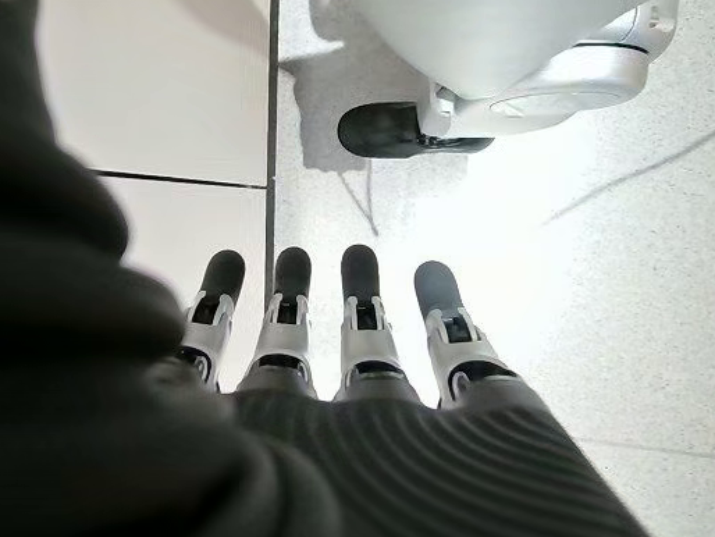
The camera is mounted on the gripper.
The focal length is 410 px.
<question>depth of the floor near (x=661, y=281)
I need it in meters.</question>
<answer>Roughly 0.528 m</answer>
<question>In the actual world, the point at (x=650, y=310) is how far from the floor near (x=661, y=281) in meters?</question>
<answer>Roughly 0.035 m</answer>
<question>How far from the point at (x=628, y=491) is the point at (x=697, y=498) in meters?</question>
<answer>Roughly 0.075 m</answer>
<question>How far back from the lens is the point at (x=697, y=498) in meters?</question>
<answer>Roughly 0.544 m</answer>
<question>Which lies at a shorter distance from the camera: the point at (x=628, y=491) or the point at (x=273, y=11)?</question>
<answer>The point at (x=273, y=11)</answer>
<question>how far away is the point at (x=497, y=199) from the camera in this shot
I need it in meters.</question>
<answer>Roughly 0.530 m</answer>
<question>The point at (x=587, y=305) is less than 0.4 m from camera, true?</question>
<answer>No</answer>
